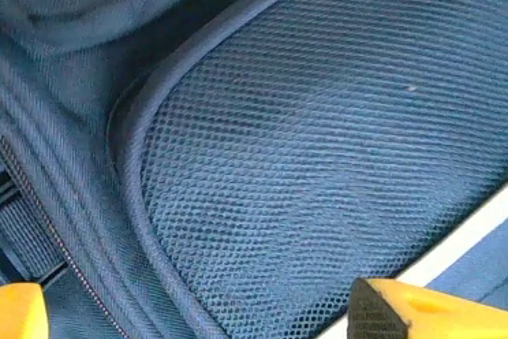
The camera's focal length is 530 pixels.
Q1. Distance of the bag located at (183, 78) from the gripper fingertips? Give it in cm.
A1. roughly 6.8 centimetres

